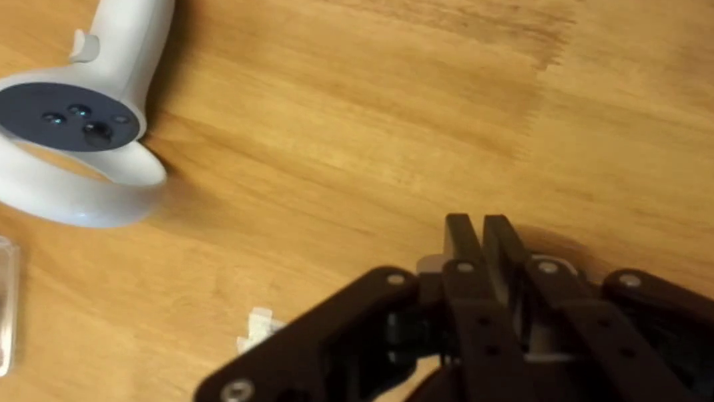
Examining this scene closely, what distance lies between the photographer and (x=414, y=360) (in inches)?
4.96

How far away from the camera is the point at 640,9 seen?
21.0 centimetres

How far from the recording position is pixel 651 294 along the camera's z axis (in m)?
0.110

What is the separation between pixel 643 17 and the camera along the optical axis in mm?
211

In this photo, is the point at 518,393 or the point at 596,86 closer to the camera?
the point at 518,393

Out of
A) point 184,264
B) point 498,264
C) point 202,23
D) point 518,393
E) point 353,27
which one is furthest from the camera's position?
point 184,264

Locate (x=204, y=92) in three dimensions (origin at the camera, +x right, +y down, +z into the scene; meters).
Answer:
(-0.084, -0.061, 0.277)

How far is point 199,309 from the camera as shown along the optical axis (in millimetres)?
318

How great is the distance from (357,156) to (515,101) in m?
0.086

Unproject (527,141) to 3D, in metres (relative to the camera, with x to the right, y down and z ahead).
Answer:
(0.085, -0.029, 0.238)

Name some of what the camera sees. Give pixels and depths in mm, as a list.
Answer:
- white-and-grey controller [117, 29]: 248 mm

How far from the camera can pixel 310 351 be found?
3.76 inches

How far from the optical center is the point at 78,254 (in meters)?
0.332

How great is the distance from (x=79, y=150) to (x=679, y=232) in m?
0.325

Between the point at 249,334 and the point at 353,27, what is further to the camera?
the point at 249,334

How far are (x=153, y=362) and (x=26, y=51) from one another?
0.686ft

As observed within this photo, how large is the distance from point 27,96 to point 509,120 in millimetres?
233

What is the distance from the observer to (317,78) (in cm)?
25.8
